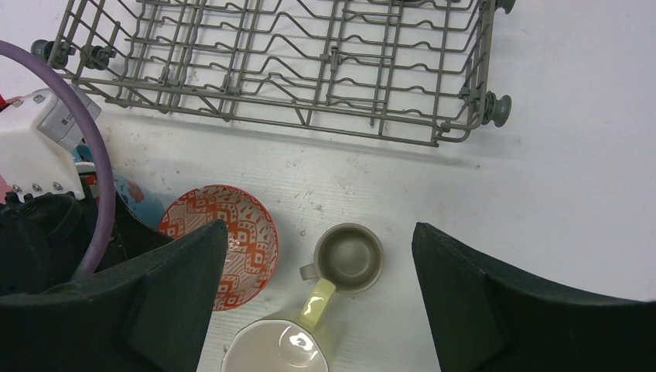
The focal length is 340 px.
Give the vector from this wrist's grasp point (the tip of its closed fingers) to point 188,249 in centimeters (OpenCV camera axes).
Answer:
(-4.1, 0.2, -4.2)

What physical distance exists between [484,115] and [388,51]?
161mm

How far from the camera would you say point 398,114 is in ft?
1.291

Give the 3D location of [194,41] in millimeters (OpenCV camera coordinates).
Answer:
(-172, -189, 438)

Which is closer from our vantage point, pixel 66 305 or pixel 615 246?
pixel 66 305

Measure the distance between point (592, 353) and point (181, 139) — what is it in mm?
435

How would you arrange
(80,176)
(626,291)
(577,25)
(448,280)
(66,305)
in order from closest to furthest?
1. (66,305)
2. (448,280)
3. (80,176)
4. (626,291)
5. (577,25)

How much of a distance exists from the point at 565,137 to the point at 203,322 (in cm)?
41.2

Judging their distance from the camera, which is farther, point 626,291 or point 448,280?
point 626,291

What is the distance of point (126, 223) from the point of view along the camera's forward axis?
10.40 inches

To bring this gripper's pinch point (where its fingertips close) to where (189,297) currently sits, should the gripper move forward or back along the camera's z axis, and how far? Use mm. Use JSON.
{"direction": "back", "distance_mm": 42}

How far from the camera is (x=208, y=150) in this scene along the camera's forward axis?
0.411 metres

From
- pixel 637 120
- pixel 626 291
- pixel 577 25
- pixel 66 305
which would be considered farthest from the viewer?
pixel 577 25

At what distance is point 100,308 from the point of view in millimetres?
65

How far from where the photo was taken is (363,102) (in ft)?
1.317

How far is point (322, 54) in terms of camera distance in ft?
1.360

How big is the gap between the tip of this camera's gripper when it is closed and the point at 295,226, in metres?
0.236

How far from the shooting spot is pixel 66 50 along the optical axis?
14.23 inches

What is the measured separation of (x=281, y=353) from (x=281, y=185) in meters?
0.177

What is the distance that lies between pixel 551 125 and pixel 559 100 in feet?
0.104

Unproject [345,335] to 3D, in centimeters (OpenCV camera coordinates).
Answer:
(2.1, 15.9, 35.3)

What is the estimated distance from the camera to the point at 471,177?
37.2 cm

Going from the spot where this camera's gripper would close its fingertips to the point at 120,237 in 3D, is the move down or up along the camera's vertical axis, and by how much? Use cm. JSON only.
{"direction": "down", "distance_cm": 2.0}

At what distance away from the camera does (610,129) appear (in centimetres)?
36.6

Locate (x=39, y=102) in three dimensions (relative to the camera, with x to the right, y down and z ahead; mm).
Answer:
(-175, -50, 202)

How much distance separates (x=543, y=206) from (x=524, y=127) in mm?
91
